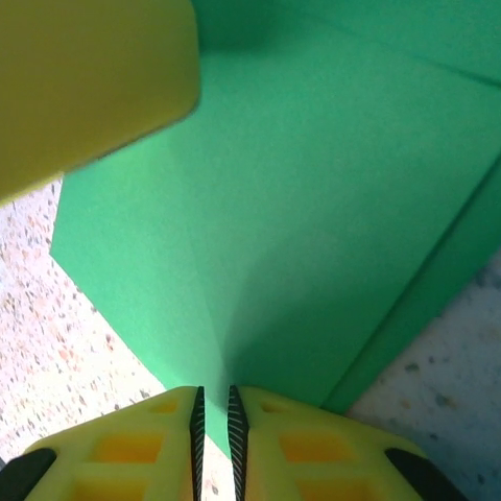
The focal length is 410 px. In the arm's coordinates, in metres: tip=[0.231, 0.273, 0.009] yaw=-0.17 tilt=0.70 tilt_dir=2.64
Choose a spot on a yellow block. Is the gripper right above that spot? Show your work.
Yellow block: pixel (3, 94)
Where the gripper would land: (226, 400)
Gap right in the picture ≈ 0.014 m (measured parallel to the ground, though from here the point appears left of the landing spot)
Gap up in the picture ≈ 0.061 m
Picture right, in the arm's axes = (cos(yaw), sin(yaw)) = (cos(-0.17), sin(-0.17)) = (0.986, -0.169)
Picture up, in the arm's axes = (-sin(yaw), cos(yaw)) = (0.169, 0.986)
Move = gap right × picture right + gap up × picture up = 0.014 × (0.986, -0.169) + 0.061 × (0.169, 0.986) = (0.024, 0.058) m
Goal = tip + move = (0.231, 0.273) + (0.024, 0.058) = (0.255, 0.331) m
Length of the move = √(0.024² + 0.058²) = 0.063 m
Lined up (within 0.02 m)? 0.063 ≥ 0.02, so no
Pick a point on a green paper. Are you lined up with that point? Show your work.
Green paper: pixel (493, 39)
Where the gripper would land: (226, 400)
Gap right in the picture ≈ 0.043 m
Gap up in the picture ≈ 0.069 m
Picture right, in the arm's axes = (cos(yaw), sin(yaw)) = (cos(-0.17), sin(-0.17)) = (0.986, -0.169)
Picture up, in the arm's axes = (-sin(yaw), cos(yaw)) = (0.169, 0.986)
Move = gap right × picture right + gap up × picture up = 0.043 × (0.986, -0.169) + 0.069 × (0.169, 0.986) = (0.054, 0.061) m
Goal = tip + move = (0.231, 0.273) + (0.054, 0.061) = (0.285, 0.334) m
Length of the move = √(0.054² + 0.061²) = 0.081 m
Lined up (within 0.02 m)? 0.081 ≥ 0.02, so no
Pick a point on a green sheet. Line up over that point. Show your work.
Green sheet: pixel (246, 242)
Where the gripper would land: (226, 400)
Gap right in the picture ≈ 0.007 m
Gap up in the picture ≈ 0.039 m
Picture right, in the arm's axes = (cos(yaw), sin(yaw)) = (cos(-0.17), sin(-0.17)) = (0.986, -0.169)
Picture up, in the arm's axes = (-sin(yaw), cos(yaw)) = (0.169, 0.986)
Move = gap right × picture right + gap up × picture up = 0.007 × (0.986, -0.169) + 0.039 × (0.169, 0.986) = (0.013, 0.037) m
Goal = tip + move = (0.231, 0.273) + (0.013, 0.037) = (0.244, 0.310) m
Length of the move = √(0.013² + 0.037²) = 0.039 m
Lined up before moving (within 0.02 m)? 0.039 ≥ 0.02, so no
